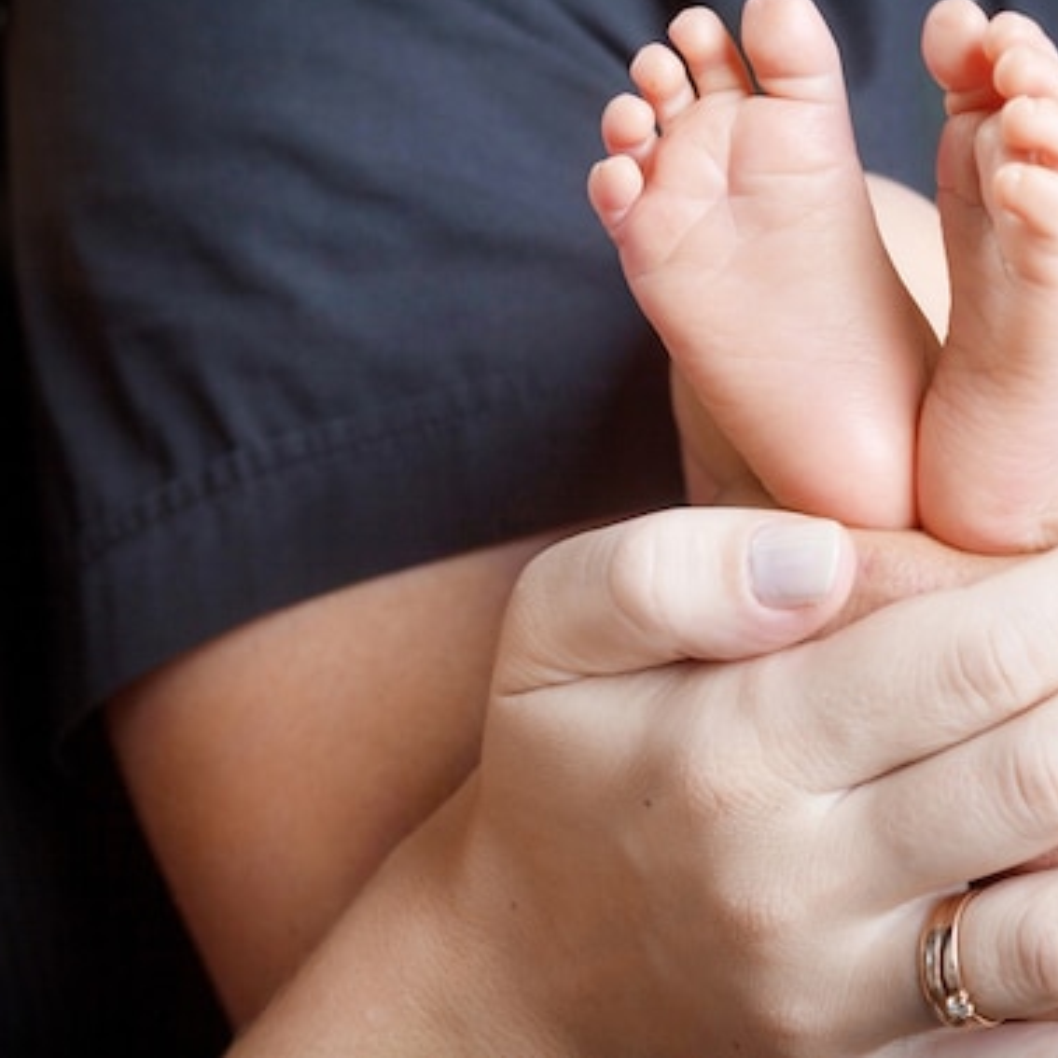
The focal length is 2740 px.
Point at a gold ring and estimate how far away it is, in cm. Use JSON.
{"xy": [947, 964], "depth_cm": 38.0}
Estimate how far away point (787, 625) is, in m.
0.38
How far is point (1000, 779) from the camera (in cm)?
37.2
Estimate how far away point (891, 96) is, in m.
0.52
